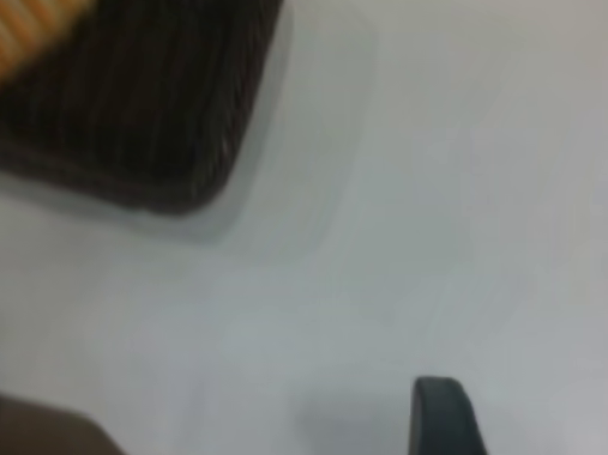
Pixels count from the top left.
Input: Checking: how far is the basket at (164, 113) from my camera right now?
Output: 0.525 m
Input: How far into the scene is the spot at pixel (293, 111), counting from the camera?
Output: 0.543 m
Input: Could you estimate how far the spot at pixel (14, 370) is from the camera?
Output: 0.496 m
